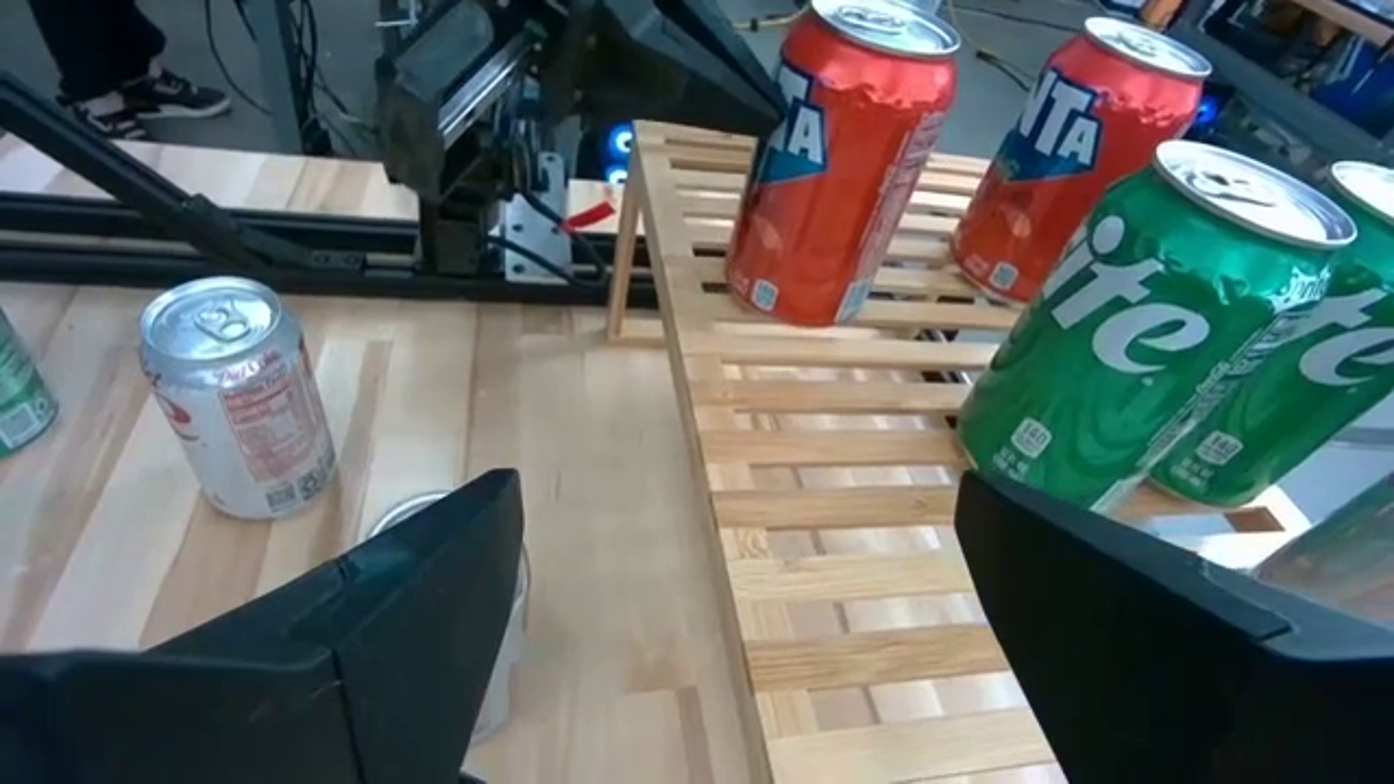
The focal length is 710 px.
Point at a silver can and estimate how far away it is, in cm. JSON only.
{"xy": [236, 397], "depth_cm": 31.0}
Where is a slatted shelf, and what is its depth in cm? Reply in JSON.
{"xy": [828, 501], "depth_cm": 24.8}
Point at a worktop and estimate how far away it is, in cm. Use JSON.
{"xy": [565, 501], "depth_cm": 42.6}
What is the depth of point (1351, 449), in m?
2.024
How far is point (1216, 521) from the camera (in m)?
0.280
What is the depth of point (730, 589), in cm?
21.8
